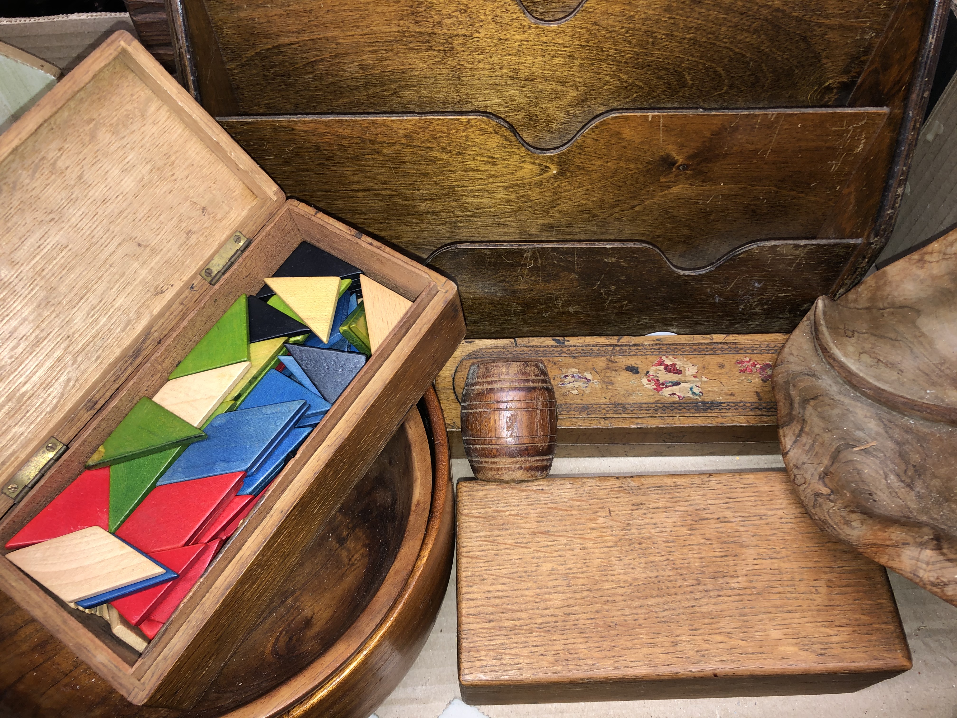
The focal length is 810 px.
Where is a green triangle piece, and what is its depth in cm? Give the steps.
Pixel: (144, 435)
Edge pixels: (86, 462), (188, 421)
Apparent span = sqrt((188 - 86)^2 + (462 - 421)^2) = 110 px
Real span: about 4.6 cm
Depth = focal length * real span / apparent span = 810 * 4.6 / 110 = 33.9 cm
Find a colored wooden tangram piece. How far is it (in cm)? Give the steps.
Pixel: (85, 564)
Edge pixels: (7, 558), (164, 568)
Apparent span = sqrt((164 - 7)^2 + (568 - 558)^2) = 157 px
Real span: about 6.0 cm
Depth = focal length * real span / apparent span = 810 * 6.0 / 157 = 31.0 cm
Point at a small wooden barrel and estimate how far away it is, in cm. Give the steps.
Pixel: (509, 420)
Edge pixels: (506, 362), (512, 481)
Apparent span = sqrt((512 - 506)^2 + (481 - 362)^2) = 119 px
Real span: about 5.6 cm
Depth = focal length * real span / apparent span = 810 * 5.6 / 119 = 38.1 cm
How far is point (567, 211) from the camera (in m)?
0.413
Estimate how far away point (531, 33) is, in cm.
41.0
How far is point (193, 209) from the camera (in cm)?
34.6
